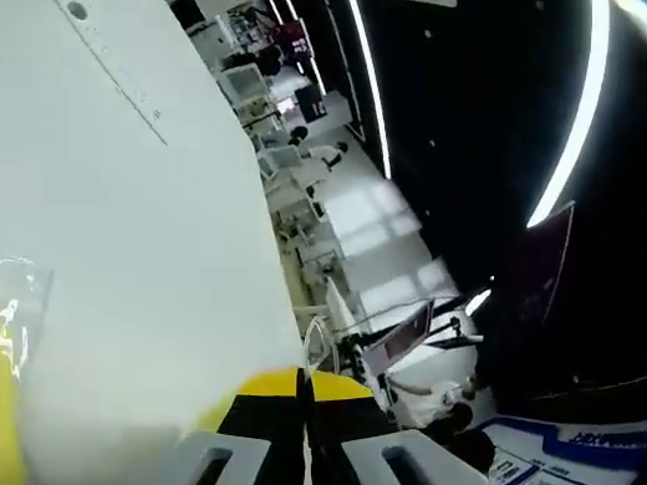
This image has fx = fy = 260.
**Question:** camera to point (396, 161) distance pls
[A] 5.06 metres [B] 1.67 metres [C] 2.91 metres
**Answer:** A

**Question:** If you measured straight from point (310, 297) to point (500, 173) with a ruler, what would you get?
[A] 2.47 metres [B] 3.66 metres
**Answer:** B

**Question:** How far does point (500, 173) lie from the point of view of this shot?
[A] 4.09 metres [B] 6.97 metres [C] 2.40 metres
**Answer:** C

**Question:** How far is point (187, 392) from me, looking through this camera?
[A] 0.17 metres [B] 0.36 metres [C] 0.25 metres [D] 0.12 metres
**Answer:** A

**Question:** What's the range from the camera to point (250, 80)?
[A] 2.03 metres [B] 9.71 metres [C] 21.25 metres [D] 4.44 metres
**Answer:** A

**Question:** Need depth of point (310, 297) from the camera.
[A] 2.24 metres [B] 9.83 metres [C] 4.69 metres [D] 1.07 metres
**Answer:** C

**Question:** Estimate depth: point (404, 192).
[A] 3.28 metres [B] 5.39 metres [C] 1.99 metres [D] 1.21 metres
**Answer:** B

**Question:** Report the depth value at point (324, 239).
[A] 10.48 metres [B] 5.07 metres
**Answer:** B

